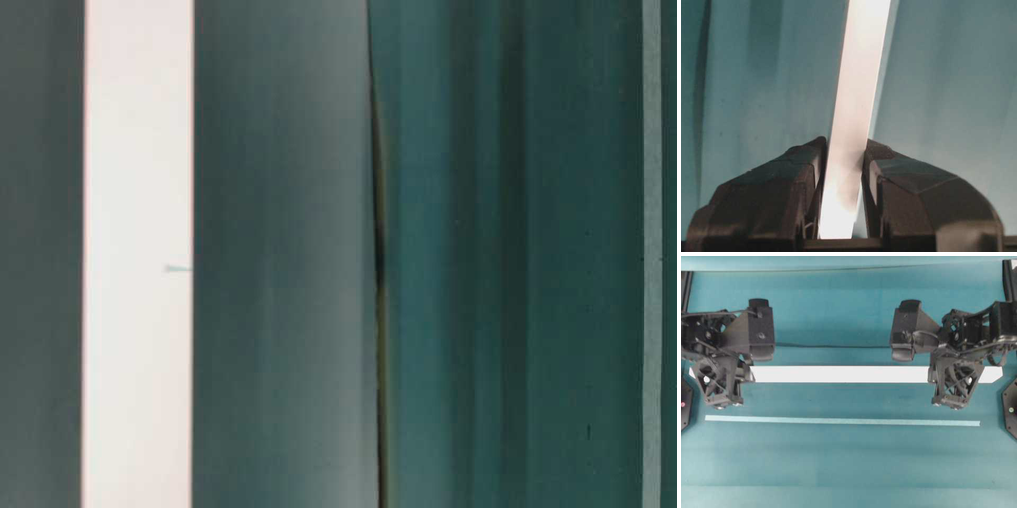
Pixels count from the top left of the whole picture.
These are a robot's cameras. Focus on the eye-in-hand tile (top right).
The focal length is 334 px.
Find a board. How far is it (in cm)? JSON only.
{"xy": [862, 78], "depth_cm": 12.7}
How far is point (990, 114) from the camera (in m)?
0.372
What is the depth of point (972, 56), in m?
0.361
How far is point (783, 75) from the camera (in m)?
0.366
